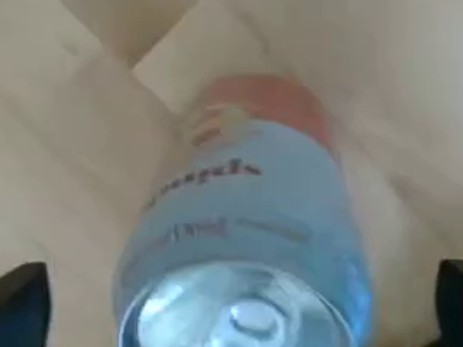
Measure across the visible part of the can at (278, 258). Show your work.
Physical span: about 5.7 cm
Opposite edges: (121, 258), (364, 258)
Span in the image = 364 - 121 = 243 px
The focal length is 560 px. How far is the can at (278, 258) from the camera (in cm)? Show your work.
Distance = focal length * physical span / span in the image = 560 * 5.7 / 243 = 13.1 cm
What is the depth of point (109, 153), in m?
0.244
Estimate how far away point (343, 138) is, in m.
0.227
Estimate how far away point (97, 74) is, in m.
0.228
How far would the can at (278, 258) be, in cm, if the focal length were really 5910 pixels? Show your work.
Distance = focal length * physical span / span in the image = 5910 * 5.7 / 243 = 138.6 cm
